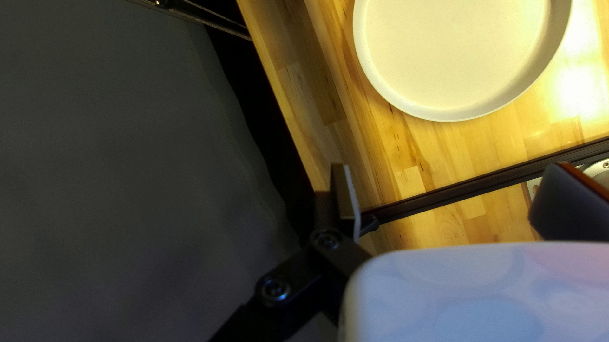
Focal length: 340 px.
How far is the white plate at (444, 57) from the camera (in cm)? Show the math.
True size ≈ 22.6 cm
Opposite edges: (359, 60), (550, 60)
Size in pixels = 550 − 359 = 191 px
Depth = focal length × true size / size in pixels = 340 × 22.6 / 191 = 40.2 cm
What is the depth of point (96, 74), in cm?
39.1
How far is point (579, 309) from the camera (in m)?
0.064
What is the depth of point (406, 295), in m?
0.069
